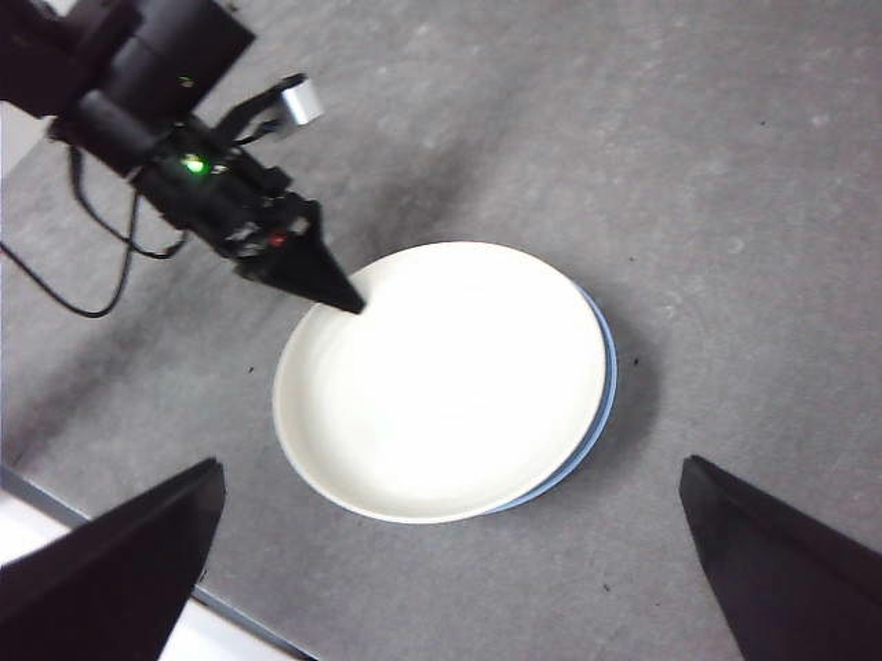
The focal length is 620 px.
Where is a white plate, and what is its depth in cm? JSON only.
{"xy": [423, 409], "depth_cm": 41.9}
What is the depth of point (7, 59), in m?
0.31
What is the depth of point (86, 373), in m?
0.54
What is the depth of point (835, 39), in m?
0.53
